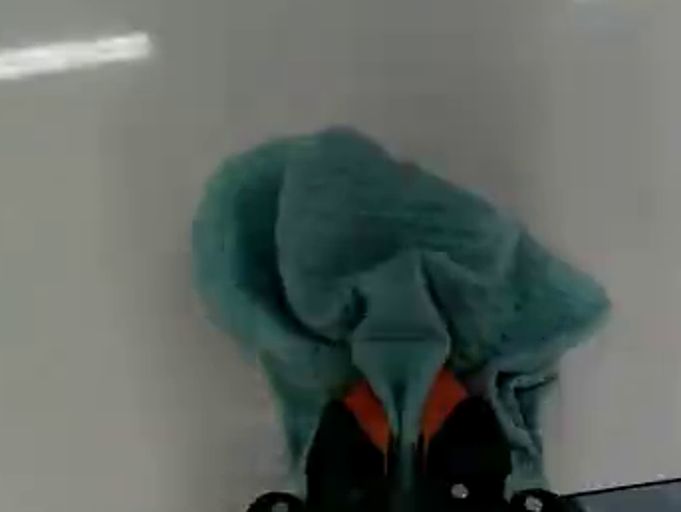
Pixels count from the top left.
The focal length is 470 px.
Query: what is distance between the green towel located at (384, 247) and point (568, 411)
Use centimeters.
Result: 11.8
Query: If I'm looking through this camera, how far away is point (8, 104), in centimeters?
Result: 22.5
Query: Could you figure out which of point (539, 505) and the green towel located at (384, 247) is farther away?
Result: green towel located at (384, 247)
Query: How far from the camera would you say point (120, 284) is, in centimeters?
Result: 22.3
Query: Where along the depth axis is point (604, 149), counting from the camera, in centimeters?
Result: 19.5
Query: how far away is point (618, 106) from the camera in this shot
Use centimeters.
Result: 19.4
